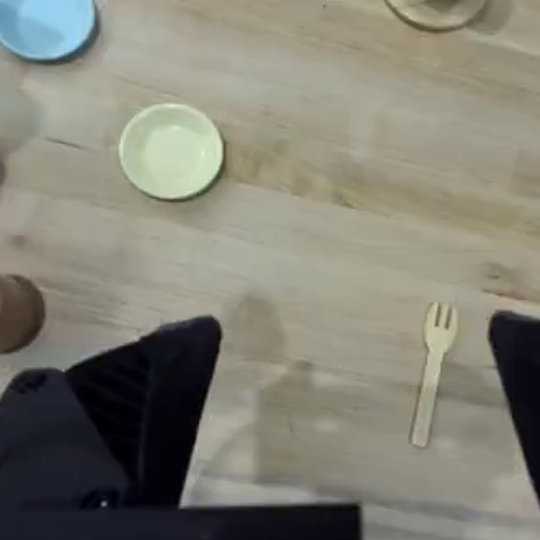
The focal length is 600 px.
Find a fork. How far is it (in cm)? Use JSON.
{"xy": [442, 317], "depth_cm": 47.8}
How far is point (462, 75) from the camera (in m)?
0.53
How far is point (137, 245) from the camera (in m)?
0.46
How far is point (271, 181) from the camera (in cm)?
48.6
